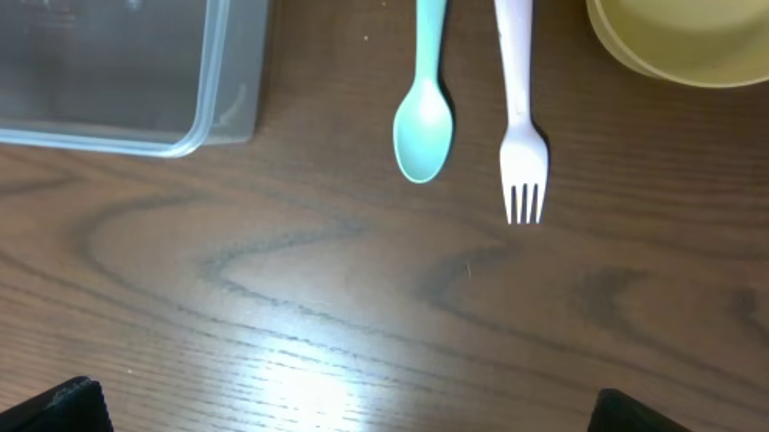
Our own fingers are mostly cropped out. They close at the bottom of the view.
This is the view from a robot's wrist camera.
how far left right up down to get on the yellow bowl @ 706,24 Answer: To line the gripper up with the yellow bowl @ 706,24, it should move 7.5 inches right and 2.6 inches up.
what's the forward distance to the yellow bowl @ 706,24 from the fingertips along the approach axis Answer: The approach depth from the fingertips to the yellow bowl @ 706,24 is about 8.4 inches.
